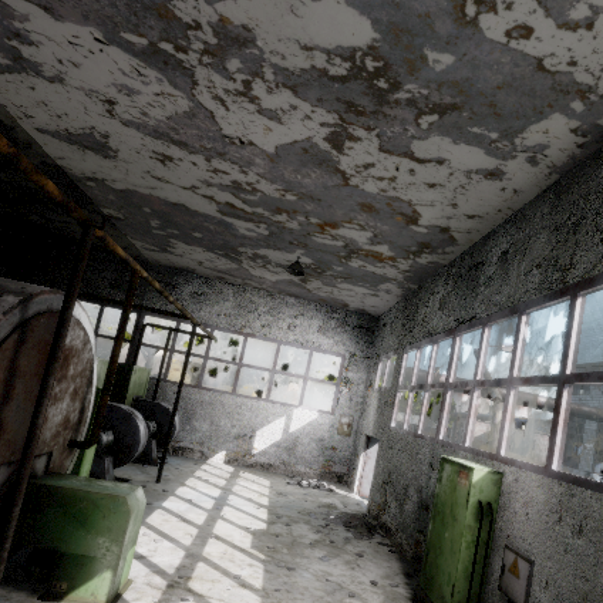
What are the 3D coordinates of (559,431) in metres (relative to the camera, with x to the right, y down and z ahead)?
(3.18, 1.60, 5.10)

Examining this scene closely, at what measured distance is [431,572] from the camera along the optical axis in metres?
6.43

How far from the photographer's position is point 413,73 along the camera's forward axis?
559cm

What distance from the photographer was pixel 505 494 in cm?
578

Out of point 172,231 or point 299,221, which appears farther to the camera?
point 172,231

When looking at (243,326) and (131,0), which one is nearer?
(131,0)

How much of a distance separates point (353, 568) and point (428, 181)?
7.16m

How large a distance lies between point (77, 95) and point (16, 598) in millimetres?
7180

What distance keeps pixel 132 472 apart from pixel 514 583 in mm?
11029

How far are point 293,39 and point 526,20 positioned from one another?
2497 mm

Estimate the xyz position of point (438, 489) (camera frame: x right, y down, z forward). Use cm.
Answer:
(227, 312, 697)

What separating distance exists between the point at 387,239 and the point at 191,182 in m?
4.36

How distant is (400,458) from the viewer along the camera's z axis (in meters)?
11.0

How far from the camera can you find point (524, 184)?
7059 mm

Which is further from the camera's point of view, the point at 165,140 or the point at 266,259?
the point at 266,259

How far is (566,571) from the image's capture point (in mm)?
4224

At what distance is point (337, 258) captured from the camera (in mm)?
12637

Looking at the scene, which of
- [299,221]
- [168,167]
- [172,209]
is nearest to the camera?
[168,167]

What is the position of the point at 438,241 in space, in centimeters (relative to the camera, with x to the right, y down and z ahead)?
(304, -127, 991)

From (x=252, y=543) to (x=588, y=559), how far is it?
250 inches

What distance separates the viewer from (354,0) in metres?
4.92

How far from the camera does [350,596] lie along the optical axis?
6.70 metres

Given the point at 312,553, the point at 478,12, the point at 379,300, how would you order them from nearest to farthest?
the point at 478,12 < the point at 312,553 < the point at 379,300
